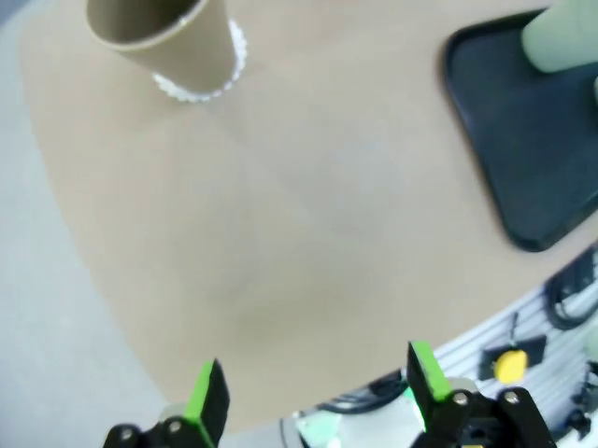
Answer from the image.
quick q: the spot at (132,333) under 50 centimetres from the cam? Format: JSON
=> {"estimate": true}
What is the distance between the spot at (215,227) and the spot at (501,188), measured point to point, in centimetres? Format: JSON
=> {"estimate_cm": 30.3}
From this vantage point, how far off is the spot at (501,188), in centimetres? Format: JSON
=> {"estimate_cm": 32.0}
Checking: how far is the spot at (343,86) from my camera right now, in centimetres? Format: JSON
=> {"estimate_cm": 30.8}
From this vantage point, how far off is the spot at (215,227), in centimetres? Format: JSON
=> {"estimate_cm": 32.7}
